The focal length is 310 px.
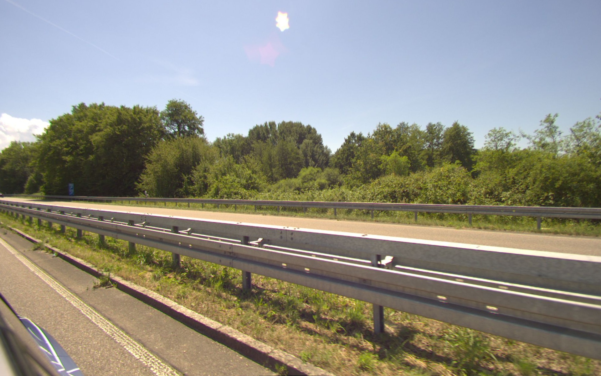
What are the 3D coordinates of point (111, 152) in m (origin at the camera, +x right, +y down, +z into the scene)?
(-26.24, -4.78, 44.45)

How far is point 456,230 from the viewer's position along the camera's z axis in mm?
10310

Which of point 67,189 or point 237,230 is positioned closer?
point 237,230

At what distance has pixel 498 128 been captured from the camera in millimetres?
14656

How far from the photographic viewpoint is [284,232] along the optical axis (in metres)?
10.5

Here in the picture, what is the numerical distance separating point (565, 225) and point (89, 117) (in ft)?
197

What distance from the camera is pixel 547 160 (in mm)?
12108

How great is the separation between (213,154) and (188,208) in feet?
60.4

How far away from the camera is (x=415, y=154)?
34.9 meters

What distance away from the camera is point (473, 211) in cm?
1133

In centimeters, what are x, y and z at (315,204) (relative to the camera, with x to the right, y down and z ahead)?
(102, 90, 1618)

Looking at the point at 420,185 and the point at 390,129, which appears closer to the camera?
the point at 420,185

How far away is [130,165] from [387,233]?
4739cm

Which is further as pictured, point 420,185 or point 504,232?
point 420,185

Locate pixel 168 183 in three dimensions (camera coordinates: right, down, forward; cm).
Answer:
(-1518, -45, 3724)

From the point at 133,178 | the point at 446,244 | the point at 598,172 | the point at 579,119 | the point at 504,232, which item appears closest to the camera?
the point at 446,244

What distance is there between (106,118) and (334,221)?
46.1 metres

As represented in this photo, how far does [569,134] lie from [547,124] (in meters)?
1.02

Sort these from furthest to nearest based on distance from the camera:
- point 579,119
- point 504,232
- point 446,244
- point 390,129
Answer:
point 390,129 → point 579,119 → point 504,232 → point 446,244

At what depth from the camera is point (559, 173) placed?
39.5ft

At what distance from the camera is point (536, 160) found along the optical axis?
513 inches

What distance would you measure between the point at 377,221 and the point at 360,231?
3099 mm

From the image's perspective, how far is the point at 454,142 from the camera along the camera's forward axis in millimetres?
62893
